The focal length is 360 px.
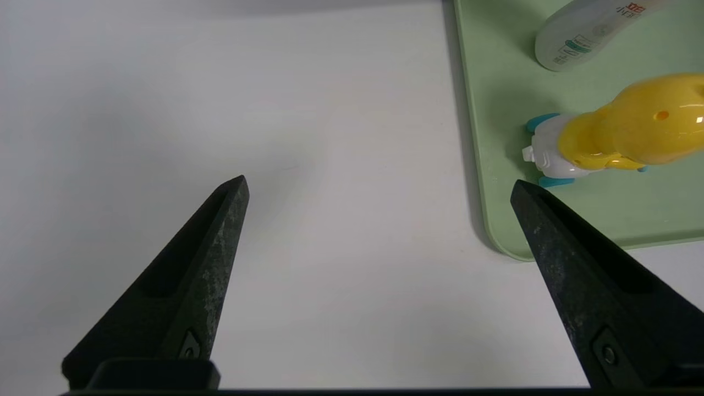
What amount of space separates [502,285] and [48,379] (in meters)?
0.354

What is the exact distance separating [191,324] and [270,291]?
0.205 metres

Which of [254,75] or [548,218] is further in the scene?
[254,75]

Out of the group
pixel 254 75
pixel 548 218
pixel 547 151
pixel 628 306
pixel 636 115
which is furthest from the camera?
pixel 254 75

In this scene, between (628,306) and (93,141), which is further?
(93,141)

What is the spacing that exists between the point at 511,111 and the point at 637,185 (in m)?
0.125

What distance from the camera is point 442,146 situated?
11.47 inches

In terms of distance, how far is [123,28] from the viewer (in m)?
0.284

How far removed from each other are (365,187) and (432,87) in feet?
0.331

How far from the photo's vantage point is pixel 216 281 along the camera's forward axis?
92mm

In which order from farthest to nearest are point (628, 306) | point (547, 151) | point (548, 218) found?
point (547, 151)
point (548, 218)
point (628, 306)

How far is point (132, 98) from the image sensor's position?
0.918 ft

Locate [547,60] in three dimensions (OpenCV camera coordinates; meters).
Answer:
(0.163, -0.116, 0.291)

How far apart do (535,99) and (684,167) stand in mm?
142

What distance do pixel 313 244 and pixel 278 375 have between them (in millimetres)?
104

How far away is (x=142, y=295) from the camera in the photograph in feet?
0.241

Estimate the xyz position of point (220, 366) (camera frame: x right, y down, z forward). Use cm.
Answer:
(-10.0, 12.7, 26.8)

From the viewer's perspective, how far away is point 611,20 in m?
0.229

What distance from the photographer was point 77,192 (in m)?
0.272

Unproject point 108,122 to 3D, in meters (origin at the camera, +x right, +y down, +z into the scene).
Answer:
(-0.192, -0.061, 0.277)

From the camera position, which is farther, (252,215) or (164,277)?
(252,215)

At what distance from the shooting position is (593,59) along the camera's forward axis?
0.304 metres

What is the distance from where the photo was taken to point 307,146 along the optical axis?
28.5cm
